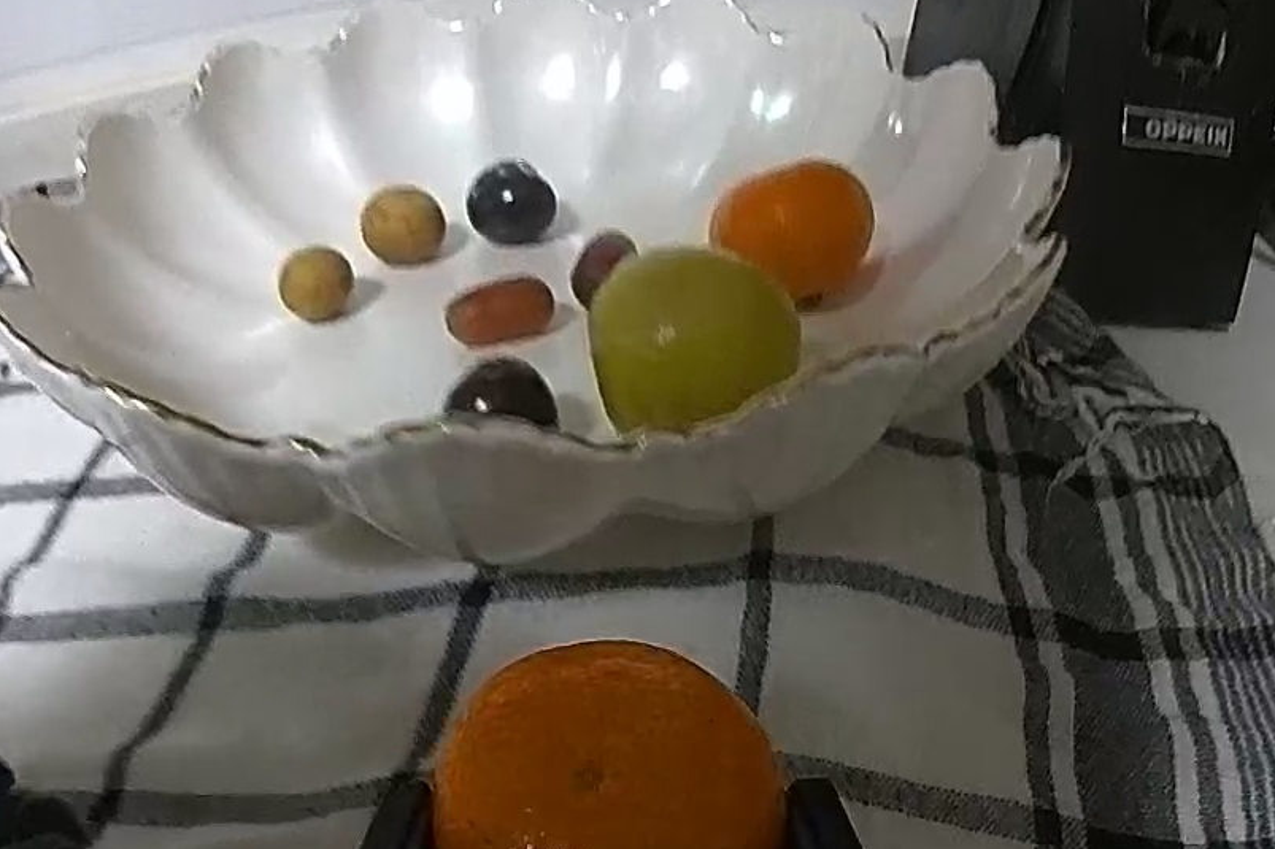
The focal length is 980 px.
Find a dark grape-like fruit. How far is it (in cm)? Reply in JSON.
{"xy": [500, 383], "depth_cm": 21.5}
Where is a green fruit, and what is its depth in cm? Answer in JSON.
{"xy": [694, 332], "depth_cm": 19.6}
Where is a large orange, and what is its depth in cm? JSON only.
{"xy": [607, 791], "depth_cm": 10.6}
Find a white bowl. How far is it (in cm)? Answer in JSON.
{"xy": [148, 318], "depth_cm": 25.1}
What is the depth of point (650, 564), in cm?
21.5
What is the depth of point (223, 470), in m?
0.163
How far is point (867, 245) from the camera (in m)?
0.256
